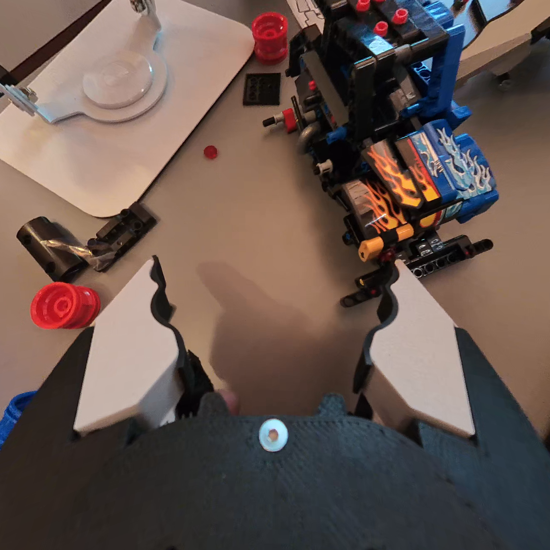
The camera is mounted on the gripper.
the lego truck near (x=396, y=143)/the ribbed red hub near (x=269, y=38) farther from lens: ribbed red hub
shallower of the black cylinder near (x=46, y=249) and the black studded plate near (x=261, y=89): black cylinder
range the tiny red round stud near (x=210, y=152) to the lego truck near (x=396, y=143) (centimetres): 14.0
